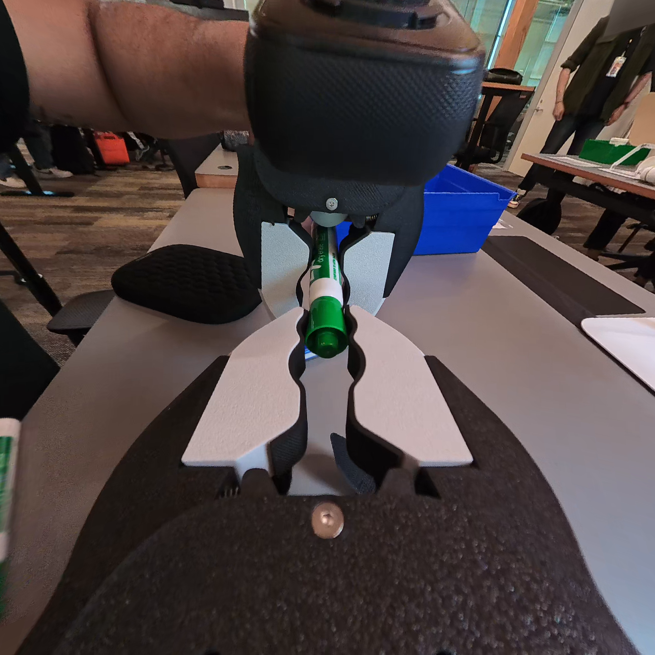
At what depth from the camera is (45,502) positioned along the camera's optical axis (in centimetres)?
16.9

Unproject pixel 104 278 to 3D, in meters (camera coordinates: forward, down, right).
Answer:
(1.651, -0.294, -1.338)

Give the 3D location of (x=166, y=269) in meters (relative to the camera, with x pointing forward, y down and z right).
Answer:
(0.340, -0.072, -0.200)

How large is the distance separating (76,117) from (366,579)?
0.425 meters

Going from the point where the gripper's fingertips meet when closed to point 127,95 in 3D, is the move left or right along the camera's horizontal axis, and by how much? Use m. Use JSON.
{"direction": "left", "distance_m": 0.182}

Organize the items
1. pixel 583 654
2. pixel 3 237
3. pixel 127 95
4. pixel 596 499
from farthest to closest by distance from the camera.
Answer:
1. pixel 3 237
2. pixel 127 95
3. pixel 596 499
4. pixel 583 654

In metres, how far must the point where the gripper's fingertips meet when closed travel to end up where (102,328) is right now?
0.270

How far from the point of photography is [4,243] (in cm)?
53.5

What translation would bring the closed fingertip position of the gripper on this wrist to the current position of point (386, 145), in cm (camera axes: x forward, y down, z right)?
(-9.2, -2.6, 1.1)

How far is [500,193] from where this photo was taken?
17.22 inches

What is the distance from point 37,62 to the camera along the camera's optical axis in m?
0.229

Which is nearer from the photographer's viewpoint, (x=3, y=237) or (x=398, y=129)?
(x=398, y=129)

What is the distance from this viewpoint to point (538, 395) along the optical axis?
0.258 meters

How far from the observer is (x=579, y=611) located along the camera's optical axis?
43 millimetres

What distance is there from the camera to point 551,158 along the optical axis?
67.67 inches

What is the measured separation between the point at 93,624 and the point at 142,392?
22.9cm

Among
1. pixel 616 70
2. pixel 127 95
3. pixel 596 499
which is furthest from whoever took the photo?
pixel 616 70

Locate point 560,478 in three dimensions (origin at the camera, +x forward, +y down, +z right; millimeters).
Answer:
(201, 111, 171)

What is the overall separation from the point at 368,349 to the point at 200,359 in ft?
0.707

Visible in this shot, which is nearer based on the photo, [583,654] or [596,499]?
[583,654]

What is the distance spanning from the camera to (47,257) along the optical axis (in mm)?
1805

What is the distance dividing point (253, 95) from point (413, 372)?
7.9 centimetres

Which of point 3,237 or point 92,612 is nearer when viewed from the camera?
point 92,612

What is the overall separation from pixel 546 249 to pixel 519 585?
642 millimetres

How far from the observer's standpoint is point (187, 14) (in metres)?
0.212

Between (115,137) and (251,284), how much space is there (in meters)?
4.531

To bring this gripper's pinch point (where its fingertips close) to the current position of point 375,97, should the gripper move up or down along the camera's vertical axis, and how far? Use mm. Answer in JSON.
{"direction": "up", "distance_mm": 30}
